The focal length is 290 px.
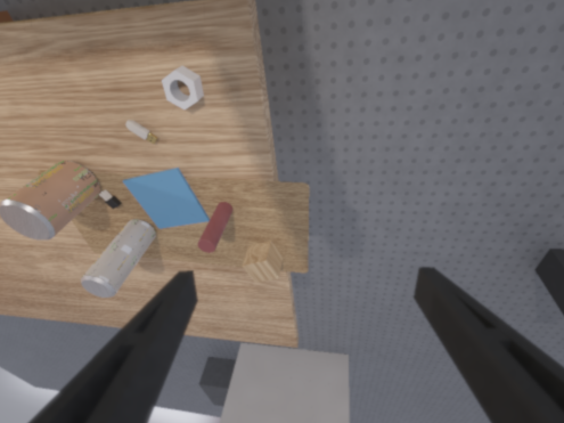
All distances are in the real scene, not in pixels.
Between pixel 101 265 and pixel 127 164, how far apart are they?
15.7 cm

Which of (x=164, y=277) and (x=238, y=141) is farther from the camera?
(x=164, y=277)

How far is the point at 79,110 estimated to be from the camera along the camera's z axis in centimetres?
39.5

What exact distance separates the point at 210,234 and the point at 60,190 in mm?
226

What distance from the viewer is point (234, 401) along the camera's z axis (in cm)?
206.6

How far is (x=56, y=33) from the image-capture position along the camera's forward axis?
33.4 centimetres

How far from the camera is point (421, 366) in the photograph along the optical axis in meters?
2.180

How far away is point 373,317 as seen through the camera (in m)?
1.856

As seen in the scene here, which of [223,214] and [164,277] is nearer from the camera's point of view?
[223,214]

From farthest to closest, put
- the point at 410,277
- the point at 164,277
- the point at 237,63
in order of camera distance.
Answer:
the point at 410,277
the point at 164,277
the point at 237,63

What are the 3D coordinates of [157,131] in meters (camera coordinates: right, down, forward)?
(-0.172, -0.110, 0.397)

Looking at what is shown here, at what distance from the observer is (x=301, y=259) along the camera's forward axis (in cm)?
52.0

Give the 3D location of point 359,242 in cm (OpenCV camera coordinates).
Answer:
(39.3, 15.6, 144.3)

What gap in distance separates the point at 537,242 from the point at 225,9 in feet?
5.199

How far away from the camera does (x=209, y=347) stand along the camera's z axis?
2570mm

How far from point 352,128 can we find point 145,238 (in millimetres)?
842

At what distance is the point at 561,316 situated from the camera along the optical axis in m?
1.560
